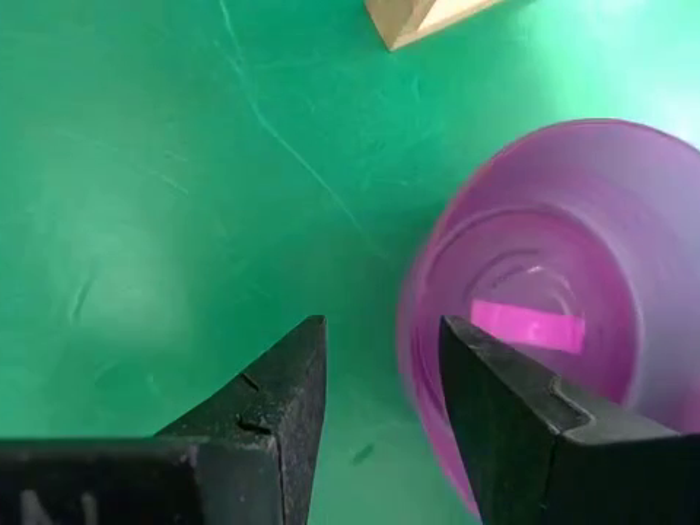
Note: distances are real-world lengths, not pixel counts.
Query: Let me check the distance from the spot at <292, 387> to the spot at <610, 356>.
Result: 14.1cm
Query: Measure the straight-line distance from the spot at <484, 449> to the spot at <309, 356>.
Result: 3.4cm
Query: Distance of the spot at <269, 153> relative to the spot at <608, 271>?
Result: 12.5cm
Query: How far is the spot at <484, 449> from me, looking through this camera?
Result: 8.2cm
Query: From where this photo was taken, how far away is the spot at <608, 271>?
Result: 16.7cm
